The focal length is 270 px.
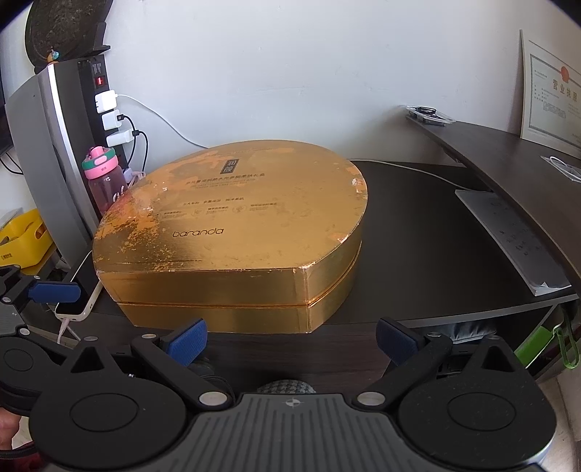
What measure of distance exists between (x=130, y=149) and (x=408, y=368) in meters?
0.786

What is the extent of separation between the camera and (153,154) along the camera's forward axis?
62.5 centimetres

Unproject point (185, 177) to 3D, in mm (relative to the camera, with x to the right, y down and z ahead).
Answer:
(-162, -116, 366)

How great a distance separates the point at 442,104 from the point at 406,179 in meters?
0.236

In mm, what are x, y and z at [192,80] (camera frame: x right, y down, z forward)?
(-238, -409, 502)

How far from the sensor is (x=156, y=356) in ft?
0.244

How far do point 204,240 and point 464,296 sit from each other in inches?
12.39

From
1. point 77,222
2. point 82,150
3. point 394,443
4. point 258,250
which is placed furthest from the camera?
point 77,222

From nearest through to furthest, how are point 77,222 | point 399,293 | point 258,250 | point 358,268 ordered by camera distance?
point 258,250 → point 399,293 → point 358,268 → point 77,222

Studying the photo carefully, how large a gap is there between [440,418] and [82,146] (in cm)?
71.8

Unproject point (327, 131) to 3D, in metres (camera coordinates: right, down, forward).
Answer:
(0.079, -0.293, 0.588)

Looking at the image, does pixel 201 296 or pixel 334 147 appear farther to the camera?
pixel 334 147

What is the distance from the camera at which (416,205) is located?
459 mm

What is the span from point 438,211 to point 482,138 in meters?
0.201

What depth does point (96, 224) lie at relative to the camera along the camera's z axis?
1.742ft

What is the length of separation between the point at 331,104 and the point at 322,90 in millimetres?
39

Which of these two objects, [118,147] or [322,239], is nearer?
[322,239]

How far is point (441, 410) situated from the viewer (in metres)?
0.047

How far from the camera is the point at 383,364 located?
357 millimetres

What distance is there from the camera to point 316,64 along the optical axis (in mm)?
483

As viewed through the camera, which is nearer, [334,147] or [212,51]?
[212,51]

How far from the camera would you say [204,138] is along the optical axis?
603mm

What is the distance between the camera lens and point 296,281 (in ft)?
0.743
